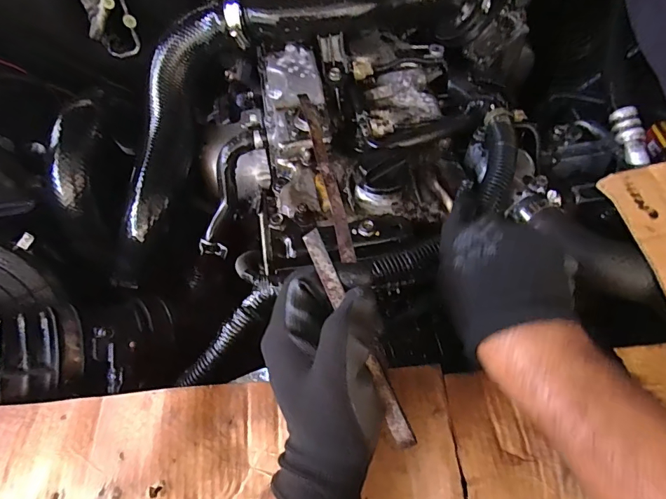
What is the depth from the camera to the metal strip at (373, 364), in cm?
25.9
